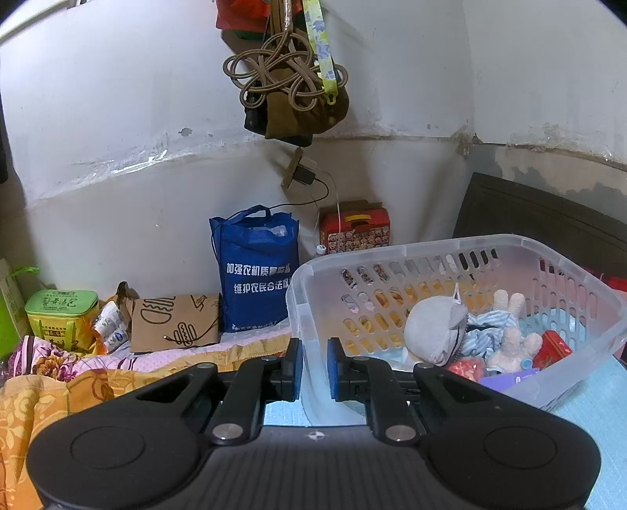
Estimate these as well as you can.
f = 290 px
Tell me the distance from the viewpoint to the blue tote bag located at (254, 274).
~0.838 meters.

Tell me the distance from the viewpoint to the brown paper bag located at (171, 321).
~0.860 meters.

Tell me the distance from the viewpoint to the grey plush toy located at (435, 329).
~0.235 meters.

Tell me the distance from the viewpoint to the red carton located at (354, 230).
~1.023 meters.

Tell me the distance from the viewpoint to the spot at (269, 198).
~0.922 meters.

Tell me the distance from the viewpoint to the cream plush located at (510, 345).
~0.227 meters.

